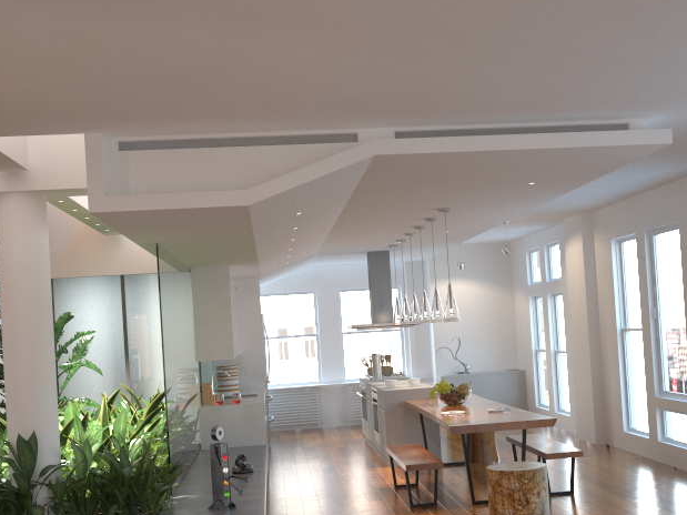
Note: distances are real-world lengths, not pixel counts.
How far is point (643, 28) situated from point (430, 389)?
705cm

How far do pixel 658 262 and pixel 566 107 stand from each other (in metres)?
4.61

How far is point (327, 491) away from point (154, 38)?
623cm

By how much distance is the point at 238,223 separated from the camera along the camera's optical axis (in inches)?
257

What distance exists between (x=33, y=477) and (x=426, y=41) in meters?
4.12

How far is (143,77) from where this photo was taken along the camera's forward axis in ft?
14.7

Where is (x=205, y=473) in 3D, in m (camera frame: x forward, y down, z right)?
(8.45, 1.85, -1.18)

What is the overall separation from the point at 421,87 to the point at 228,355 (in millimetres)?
5975

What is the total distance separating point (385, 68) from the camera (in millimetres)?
4513

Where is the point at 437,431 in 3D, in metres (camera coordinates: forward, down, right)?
(10.67, 1.90, 1.03)

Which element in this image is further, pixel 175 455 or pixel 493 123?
pixel 175 455

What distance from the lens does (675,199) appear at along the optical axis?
9.00m

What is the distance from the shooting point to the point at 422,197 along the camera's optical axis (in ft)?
25.3

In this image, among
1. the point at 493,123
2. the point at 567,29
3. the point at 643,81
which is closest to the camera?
the point at 567,29

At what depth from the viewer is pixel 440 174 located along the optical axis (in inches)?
260

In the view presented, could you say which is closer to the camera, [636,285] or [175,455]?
[175,455]

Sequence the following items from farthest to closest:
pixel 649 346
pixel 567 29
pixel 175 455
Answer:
pixel 649 346 → pixel 175 455 → pixel 567 29

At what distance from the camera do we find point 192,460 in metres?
9.26

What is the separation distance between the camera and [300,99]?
5.03m

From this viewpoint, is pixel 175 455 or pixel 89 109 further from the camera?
pixel 175 455

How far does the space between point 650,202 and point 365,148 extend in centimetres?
485

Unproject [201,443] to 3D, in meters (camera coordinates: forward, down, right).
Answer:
(10.25, 1.93, -1.47)

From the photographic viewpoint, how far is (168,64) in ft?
14.1
